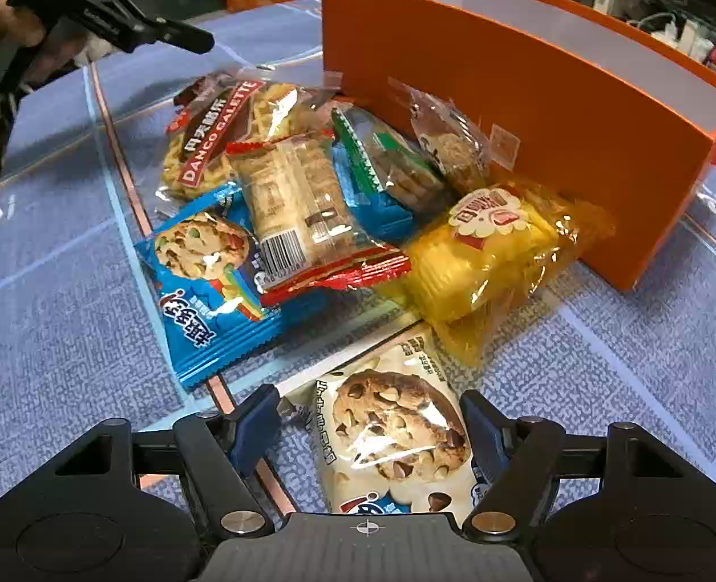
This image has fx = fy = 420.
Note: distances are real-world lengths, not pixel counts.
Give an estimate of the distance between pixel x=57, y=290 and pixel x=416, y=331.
0.201 meters
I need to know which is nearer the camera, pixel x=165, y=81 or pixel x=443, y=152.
pixel x=443, y=152
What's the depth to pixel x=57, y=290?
0.202 meters
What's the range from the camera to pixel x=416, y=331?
0.183 meters
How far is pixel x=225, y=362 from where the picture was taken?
0.170 meters
